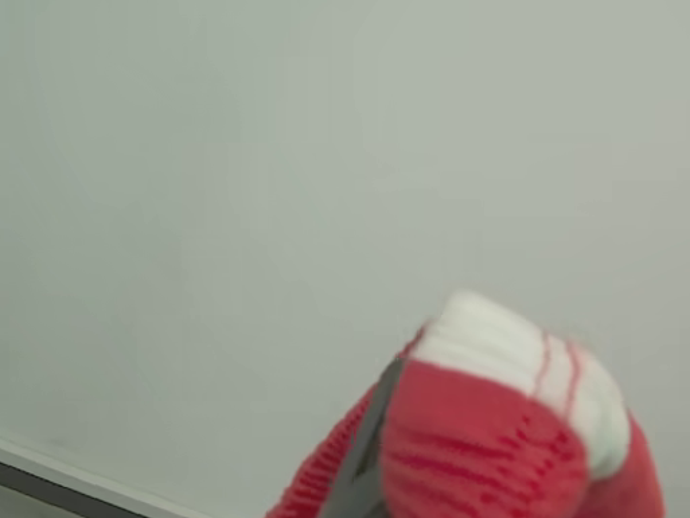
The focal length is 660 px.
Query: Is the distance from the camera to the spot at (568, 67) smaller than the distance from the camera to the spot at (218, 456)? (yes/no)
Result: yes
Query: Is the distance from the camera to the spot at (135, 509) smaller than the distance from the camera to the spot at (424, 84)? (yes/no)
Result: no
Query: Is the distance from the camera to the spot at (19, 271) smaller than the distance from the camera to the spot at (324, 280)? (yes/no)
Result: no
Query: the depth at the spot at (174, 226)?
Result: 723 mm
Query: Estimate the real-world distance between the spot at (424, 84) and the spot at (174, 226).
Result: 305 mm
